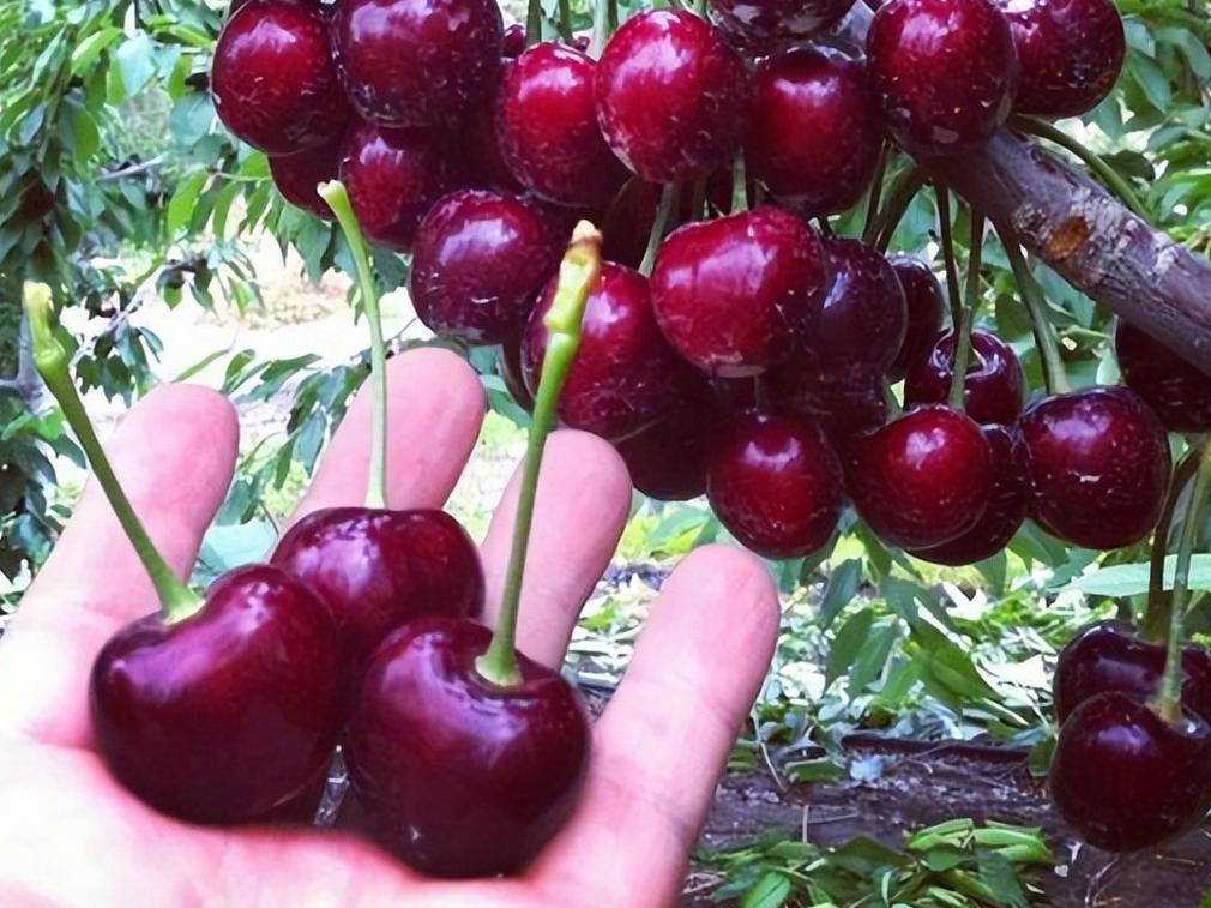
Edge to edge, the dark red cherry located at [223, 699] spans 0.029 meters.
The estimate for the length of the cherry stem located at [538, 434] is 0.047 meters.
